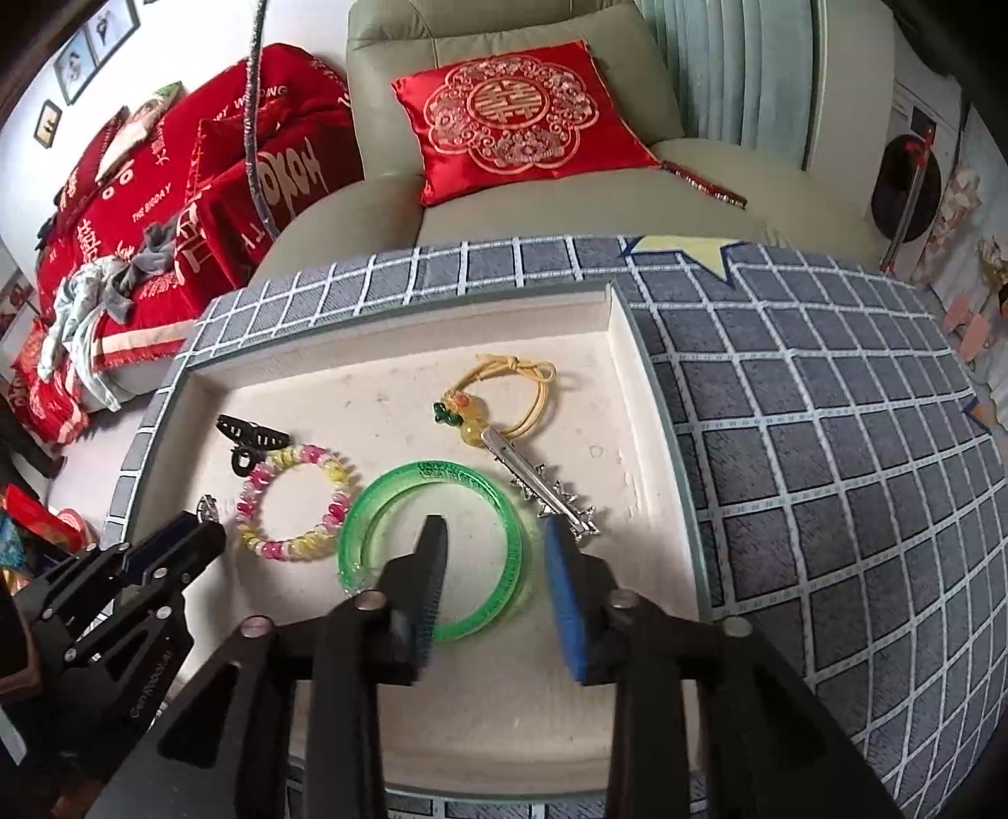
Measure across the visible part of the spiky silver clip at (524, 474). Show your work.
Physical size ≈ 6.2 cm
Endpoints: (480, 437), (592, 533)
Size in the image = sqrt((592 - 480)^2 + (533 - 437)^2) = 148 px
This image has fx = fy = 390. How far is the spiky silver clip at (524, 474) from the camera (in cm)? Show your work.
Distance = focal length * physical size / size in the image = 390 * 6.2 / 148 = 16.3 cm
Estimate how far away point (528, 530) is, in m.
0.153
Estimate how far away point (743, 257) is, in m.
0.226
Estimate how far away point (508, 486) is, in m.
0.165
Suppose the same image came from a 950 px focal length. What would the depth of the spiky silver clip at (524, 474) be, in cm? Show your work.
Distance = focal length * physical size / size in the image = 950 * 6.2 / 148 = 39.8 cm
